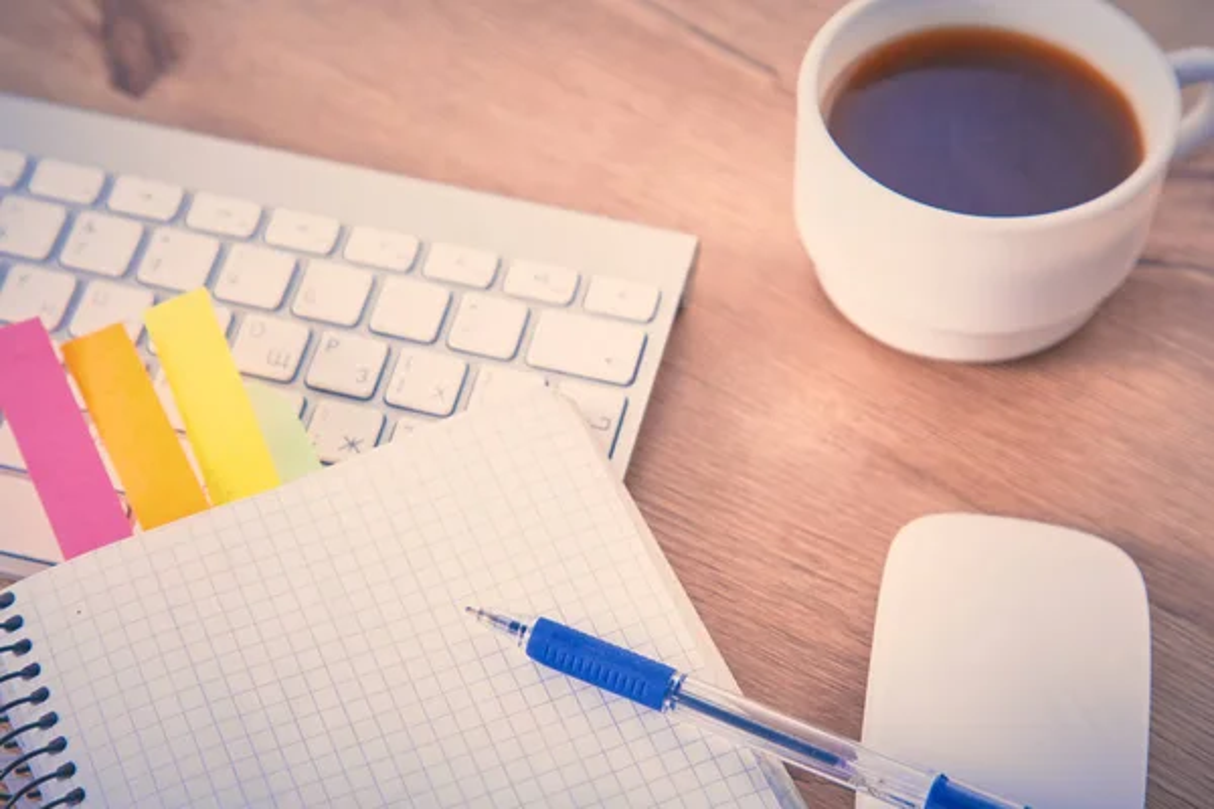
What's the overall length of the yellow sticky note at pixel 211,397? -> It's 4.6cm long.
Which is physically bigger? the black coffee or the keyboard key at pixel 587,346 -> I'd go with the black coffee.
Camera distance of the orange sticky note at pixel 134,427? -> Approximately 41.4cm.
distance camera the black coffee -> Roughly 42.1cm.
